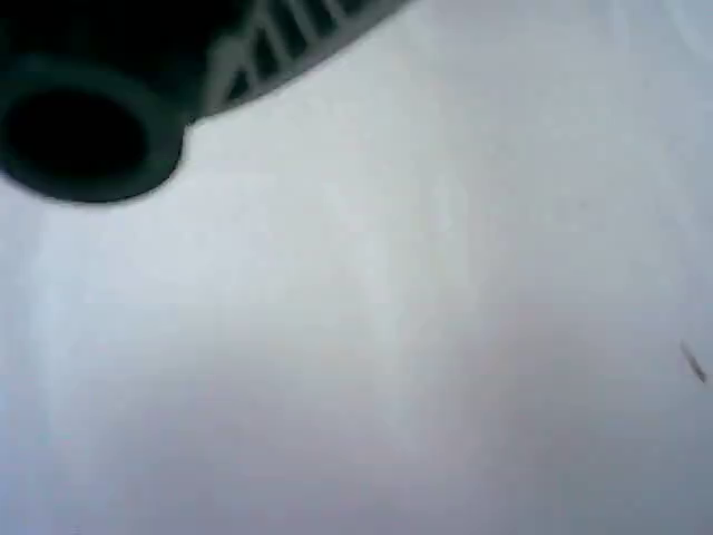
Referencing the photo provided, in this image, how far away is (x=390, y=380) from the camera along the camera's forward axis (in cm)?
7.8

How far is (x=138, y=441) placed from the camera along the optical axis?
0.221ft

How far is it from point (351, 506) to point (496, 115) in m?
0.075

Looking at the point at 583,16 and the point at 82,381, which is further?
the point at 583,16

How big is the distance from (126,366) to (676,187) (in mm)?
108

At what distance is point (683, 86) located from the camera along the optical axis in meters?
0.115

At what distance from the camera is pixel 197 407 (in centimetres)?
7.0

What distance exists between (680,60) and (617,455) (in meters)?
0.092

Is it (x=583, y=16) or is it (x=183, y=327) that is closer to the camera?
(x=183, y=327)

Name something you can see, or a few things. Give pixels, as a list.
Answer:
- black sleeve [78,134]

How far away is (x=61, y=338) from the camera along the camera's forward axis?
6.9cm

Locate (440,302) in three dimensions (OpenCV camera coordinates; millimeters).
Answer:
(12, 6, 84)

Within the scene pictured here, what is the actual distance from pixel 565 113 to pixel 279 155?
60 millimetres

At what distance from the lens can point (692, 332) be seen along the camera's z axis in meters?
0.094

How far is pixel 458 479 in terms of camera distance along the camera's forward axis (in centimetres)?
7.6

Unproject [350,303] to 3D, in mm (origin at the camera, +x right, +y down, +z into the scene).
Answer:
(-3, 6, 80)

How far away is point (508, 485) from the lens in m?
0.078
